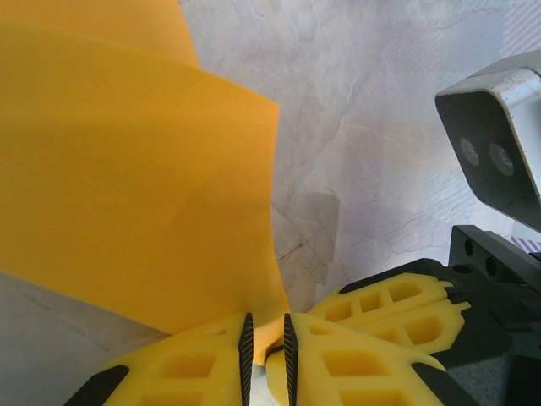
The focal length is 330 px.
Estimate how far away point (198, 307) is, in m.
0.085
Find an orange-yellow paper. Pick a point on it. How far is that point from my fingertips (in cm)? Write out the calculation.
Where the fingertips would meet: at (268, 329), depth ~ 9.3 cm
Orange-yellow paper: at (136, 156), depth ~ 6.5 cm
Ahead = object depth - fingertip depth = 6.5 - 9.3 = -2.8 cm
Right of the fingertips ~ -2.6 cm
Down from the fingertips ~ -4.5 cm
Straight-line distance = sqrt(ahead**2 + right**2 + down**2) = sqrt((-2.8)**2 + (-2.6)**2 + (-4.5)**2) = 5.9 cm
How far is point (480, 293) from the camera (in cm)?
9.8
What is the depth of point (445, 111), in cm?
11.0
